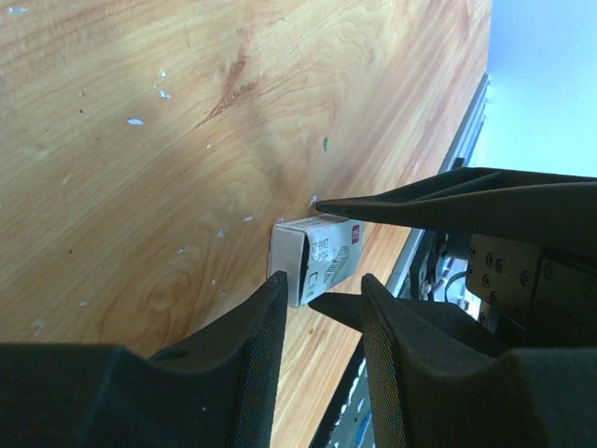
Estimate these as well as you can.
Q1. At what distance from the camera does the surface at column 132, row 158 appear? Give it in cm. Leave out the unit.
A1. 9.8

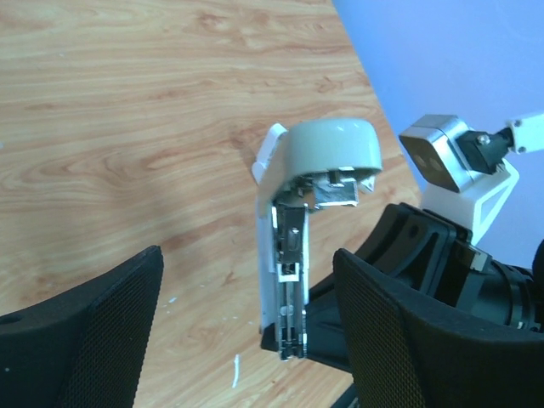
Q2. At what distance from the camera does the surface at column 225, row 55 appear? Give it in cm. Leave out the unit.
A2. 53.8

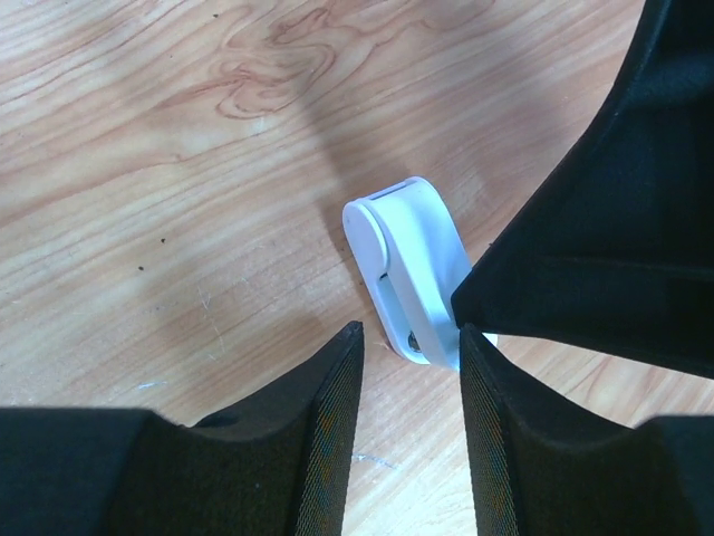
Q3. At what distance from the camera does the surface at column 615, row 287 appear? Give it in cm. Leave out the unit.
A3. 10.8

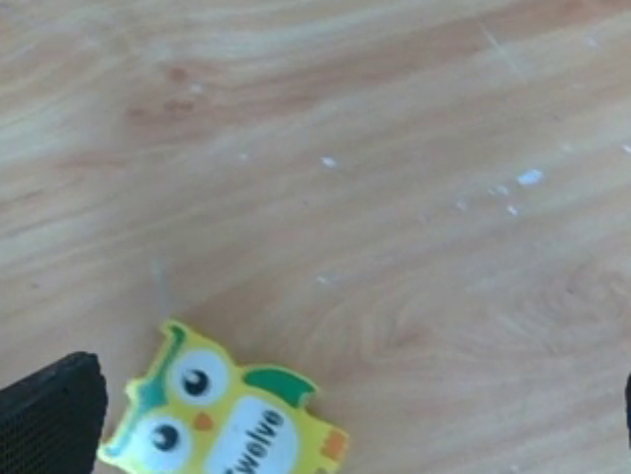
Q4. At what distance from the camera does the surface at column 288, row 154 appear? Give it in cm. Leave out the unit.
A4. 30.1

